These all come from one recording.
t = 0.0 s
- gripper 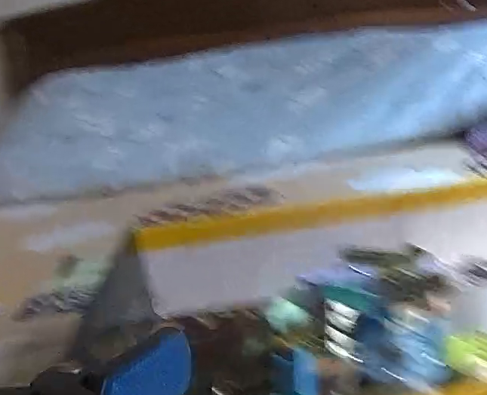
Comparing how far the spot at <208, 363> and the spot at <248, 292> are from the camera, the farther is the spot at <248, 292>.
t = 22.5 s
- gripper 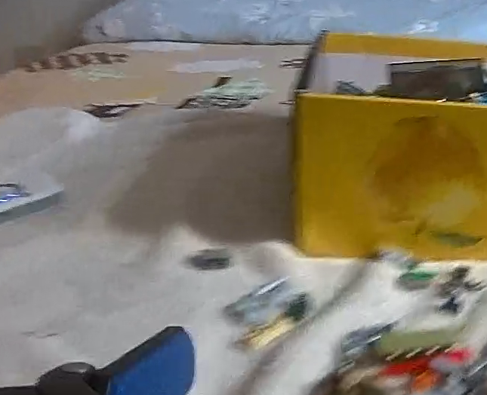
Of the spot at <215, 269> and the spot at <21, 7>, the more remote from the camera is the spot at <21, 7>.
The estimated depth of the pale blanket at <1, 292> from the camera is 0.29 metres.
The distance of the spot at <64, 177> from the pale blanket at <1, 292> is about 0.18 metres.
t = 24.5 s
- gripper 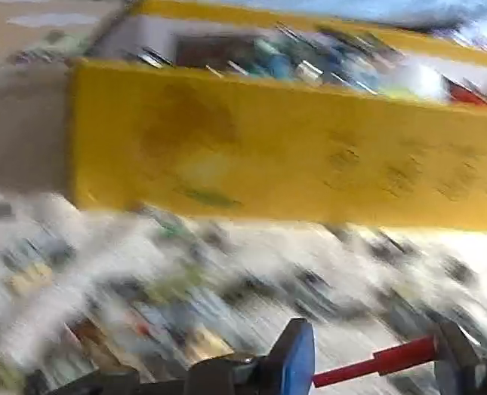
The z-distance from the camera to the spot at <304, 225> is 0.36 metres.
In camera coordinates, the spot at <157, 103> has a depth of 0.32 metres.
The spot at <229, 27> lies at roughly 0.62 metres from the camera.
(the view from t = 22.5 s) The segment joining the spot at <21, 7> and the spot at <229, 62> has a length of 1.71 metres.
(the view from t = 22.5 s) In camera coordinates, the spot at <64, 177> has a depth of 0.45 metres.
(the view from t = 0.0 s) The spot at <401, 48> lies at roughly 1.41 metres from the camera.
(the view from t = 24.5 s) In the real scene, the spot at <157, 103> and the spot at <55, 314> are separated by 0.13 metres, point to point.
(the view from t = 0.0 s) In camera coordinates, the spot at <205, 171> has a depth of 1.27 metres.
